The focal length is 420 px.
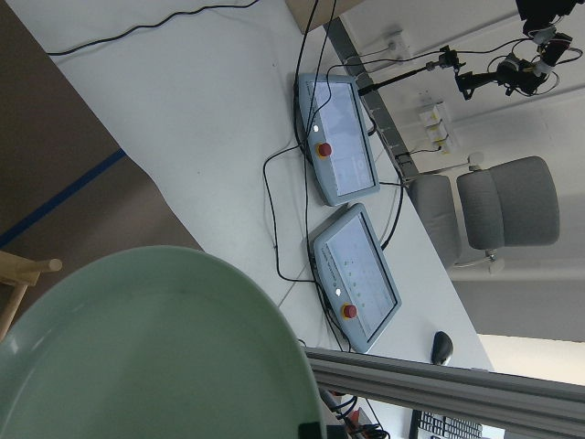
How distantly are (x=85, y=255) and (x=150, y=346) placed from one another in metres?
0.317

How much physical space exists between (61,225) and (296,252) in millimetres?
491

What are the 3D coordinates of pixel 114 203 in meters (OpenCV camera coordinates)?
(-0.218, -0.022, 0.520)

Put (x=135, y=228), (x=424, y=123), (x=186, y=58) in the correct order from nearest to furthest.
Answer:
1. (x=135, y=228)
2. (x=186, y=58)
3. (x=424, y=123)

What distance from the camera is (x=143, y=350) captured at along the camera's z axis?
0.720 ft

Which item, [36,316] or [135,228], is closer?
[36,316]

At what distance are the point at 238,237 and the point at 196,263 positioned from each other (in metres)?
0.562

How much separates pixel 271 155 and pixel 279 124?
0.076 metres

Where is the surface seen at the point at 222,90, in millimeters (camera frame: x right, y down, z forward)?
(-131, -246, 794)

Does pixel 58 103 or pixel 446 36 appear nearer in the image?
pixel 58 103

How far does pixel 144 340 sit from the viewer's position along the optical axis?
221mm

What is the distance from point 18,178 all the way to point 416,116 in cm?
227.5

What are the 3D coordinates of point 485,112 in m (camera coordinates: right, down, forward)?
(1.009, -0.566, 2.213)

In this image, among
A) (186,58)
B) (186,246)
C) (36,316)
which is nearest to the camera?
(36,316)

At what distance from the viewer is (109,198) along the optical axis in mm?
515

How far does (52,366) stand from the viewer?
0.221 metres

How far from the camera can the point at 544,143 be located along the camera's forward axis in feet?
7.080

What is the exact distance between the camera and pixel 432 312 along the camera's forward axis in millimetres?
1276

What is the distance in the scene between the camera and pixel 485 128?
2.268 meters

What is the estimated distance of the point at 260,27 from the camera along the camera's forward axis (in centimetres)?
88.2

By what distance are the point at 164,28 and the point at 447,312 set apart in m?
1.127

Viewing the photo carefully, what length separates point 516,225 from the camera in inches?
83.18

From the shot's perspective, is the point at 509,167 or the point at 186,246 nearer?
the point at 186,246
